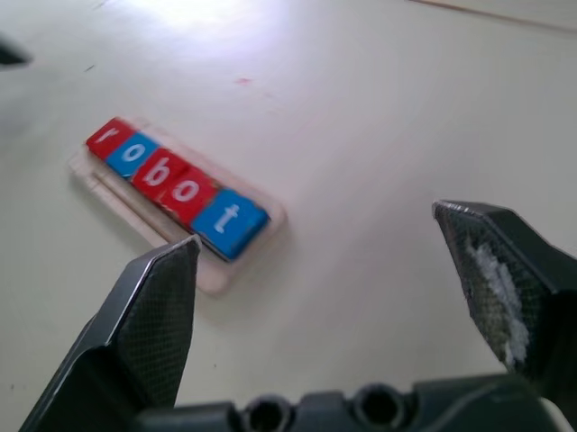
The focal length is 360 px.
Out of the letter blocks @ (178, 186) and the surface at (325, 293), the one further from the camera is the letter blocks @ (178, 186).
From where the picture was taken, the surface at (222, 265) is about 0.171 meters away.
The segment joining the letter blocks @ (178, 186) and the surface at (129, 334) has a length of 0.139 meters.
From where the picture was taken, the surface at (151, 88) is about 0.262 meters away.
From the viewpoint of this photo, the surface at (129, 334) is 0.064 meters away.
